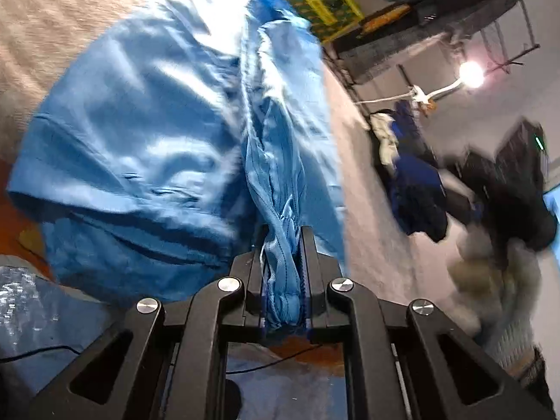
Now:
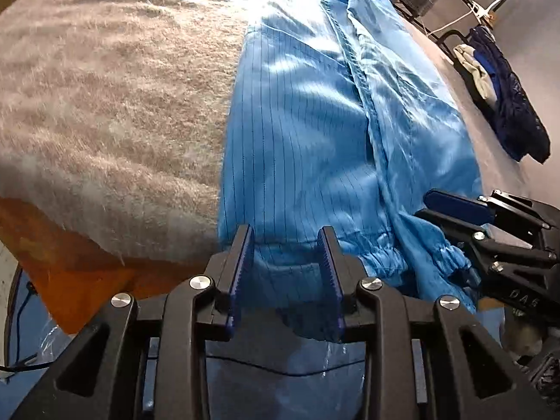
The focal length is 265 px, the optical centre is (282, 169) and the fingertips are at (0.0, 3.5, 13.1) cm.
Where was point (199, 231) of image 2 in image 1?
[13, 114]
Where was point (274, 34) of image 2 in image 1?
[167, 14]
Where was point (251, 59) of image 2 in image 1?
[129, 20]
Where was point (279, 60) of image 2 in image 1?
[157, 34]
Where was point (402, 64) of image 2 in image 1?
[288, 91]
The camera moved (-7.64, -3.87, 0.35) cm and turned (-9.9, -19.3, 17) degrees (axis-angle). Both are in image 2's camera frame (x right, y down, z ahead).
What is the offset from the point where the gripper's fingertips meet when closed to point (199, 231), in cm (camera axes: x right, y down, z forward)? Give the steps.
In image 1: (13, 114)
Lens distortion: too large to triangulate
Depth by eye: about 12.2 cm
Right of the camera: about -4.1 cm
Down from the camera: about 3.0 cm
Offset = (right, down, depth) - fingertips = (-4.1, 3.0, 12.2) - (0.0, 3.5, 13.1) = (-4.1, -0.5, -0.9) cm
Between the fingers? maybe
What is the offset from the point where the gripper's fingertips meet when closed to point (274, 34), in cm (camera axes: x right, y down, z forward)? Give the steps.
In image 1: (167, 14)
Lens distortion: too large to triangulate
Depth by eye: about 19.5 cm
Right of the camera: about -0.7 cm
Down from the camera: about -10.9 cm
Offset = (right, down, depth) - fingertips = (-0.7, -10.9, 19.5) - (0.0, 3.5, 13.1) = (-0.7, -14.4, 6.4) cm
Between the fingers? no
